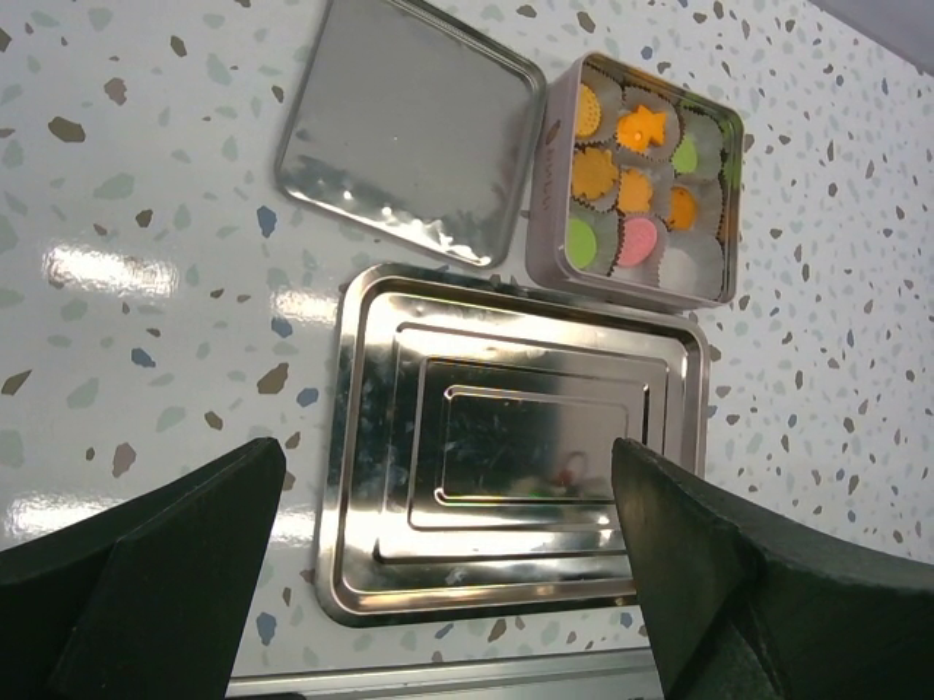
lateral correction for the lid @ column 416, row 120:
left
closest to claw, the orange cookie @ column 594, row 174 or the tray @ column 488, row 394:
the tray
